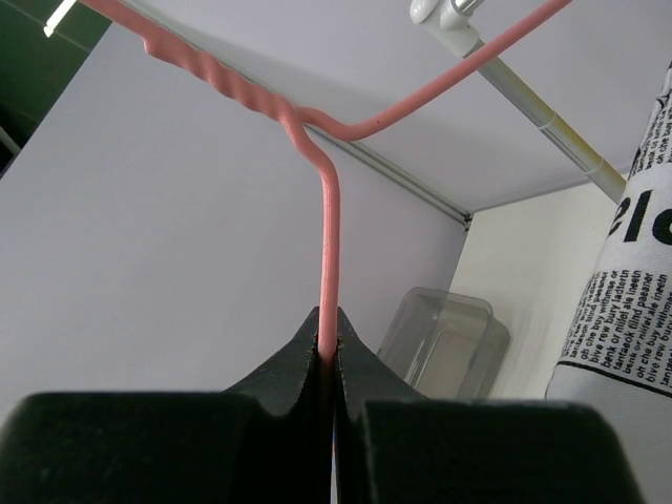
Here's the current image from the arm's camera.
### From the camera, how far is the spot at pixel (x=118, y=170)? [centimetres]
80.8 centimeters

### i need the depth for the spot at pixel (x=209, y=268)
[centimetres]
85.9 centimeters

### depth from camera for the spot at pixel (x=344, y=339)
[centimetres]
11.0 centimeters

